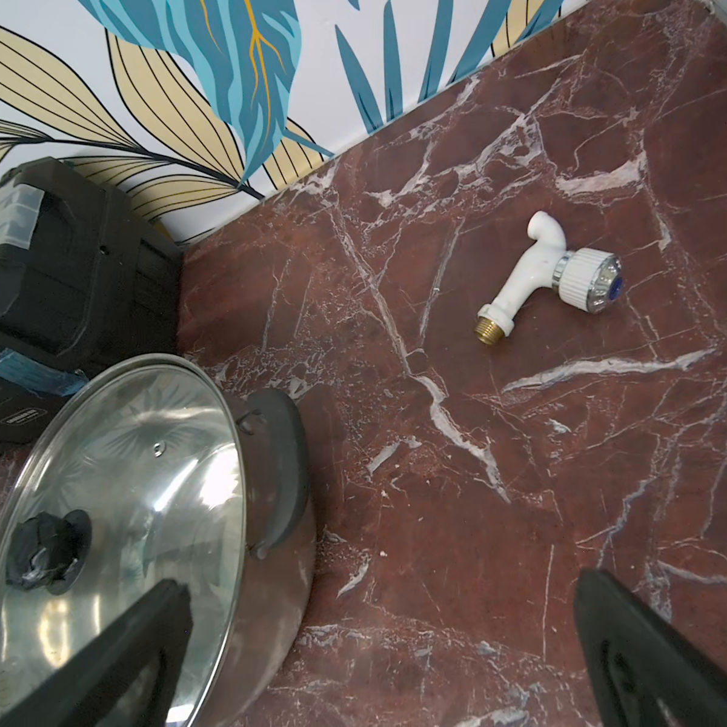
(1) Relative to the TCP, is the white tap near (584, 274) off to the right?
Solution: Yes.
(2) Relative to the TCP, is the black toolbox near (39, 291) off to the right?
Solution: No.
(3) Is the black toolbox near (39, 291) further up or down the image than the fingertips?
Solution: Up.
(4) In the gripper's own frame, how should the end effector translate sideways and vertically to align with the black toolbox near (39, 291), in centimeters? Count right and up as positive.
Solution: [-30.5, -2.5]
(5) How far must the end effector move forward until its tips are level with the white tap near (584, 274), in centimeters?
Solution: 20.5
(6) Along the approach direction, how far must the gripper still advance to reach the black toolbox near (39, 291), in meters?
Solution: 0.284
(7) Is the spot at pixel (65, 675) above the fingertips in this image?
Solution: No.
